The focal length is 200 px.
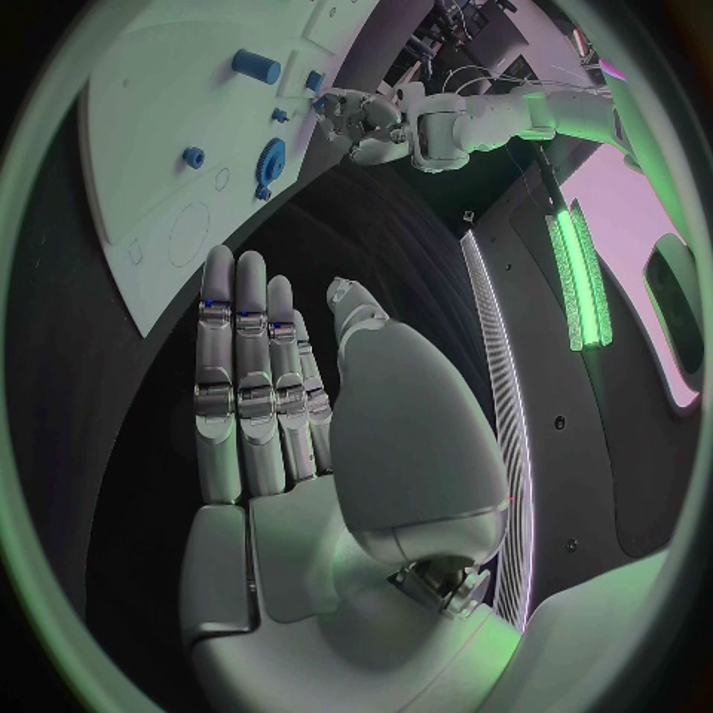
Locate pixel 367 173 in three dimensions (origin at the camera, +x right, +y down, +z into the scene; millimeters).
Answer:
(143, -1282, 1466)

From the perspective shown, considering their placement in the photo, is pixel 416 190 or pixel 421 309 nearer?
pixel 421 309

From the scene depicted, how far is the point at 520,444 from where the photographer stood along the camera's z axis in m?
1.057

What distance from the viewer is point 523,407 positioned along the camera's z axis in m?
1.146

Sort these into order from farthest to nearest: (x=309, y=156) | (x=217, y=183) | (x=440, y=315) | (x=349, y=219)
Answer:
1. (x=440, y=315)
2. (x=349, y=219)
3. (x=309, y=156)
4. (x=217, y=183)

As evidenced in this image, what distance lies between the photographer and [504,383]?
4.427 feet

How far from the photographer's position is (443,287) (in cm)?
149.2

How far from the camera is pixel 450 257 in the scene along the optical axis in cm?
194.7

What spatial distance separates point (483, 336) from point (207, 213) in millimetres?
2139

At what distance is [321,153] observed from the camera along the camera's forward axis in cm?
44.1

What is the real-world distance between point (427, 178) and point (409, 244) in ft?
5.031

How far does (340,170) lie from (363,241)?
23.63 inches

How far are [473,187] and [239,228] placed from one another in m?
3.021

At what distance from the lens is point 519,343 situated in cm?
134.2

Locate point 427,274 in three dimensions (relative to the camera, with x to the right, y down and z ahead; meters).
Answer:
(0.562, -0.492, 1.377)

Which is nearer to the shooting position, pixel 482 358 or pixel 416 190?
pixel 482 358

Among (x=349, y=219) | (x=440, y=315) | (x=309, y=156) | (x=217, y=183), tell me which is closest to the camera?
(x=217, y=183)

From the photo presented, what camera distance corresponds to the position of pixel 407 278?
1175 mm

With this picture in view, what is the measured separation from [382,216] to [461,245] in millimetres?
1960

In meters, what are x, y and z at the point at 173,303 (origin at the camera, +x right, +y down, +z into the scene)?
(-0.243, -0.058, 0.206)

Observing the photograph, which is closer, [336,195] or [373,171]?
[336,195]

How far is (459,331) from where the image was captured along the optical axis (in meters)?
1.405

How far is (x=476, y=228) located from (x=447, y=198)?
1.837ft
